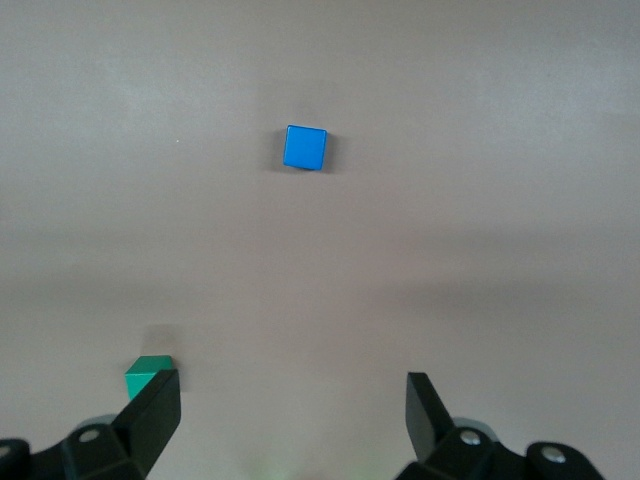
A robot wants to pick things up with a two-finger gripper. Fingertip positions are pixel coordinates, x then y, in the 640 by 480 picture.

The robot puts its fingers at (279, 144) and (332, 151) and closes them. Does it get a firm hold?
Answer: Yes

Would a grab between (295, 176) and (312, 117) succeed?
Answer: Yes

